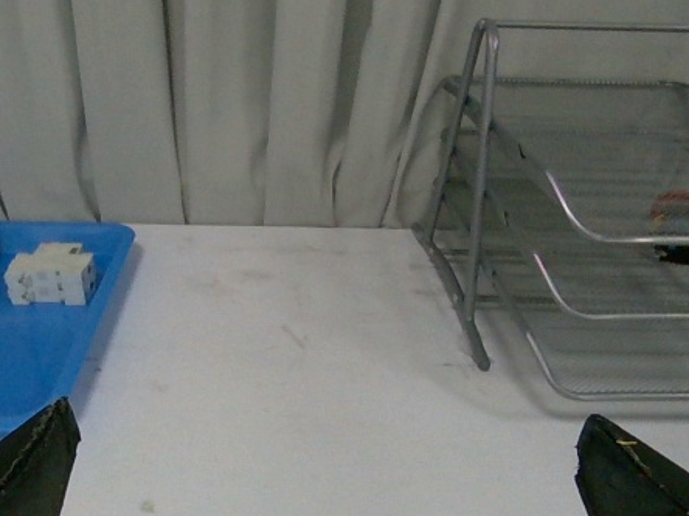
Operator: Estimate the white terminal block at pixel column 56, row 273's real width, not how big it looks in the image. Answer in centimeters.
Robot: roughly 8.4 cm
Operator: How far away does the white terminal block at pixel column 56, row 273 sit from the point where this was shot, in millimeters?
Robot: roughly 587 mm
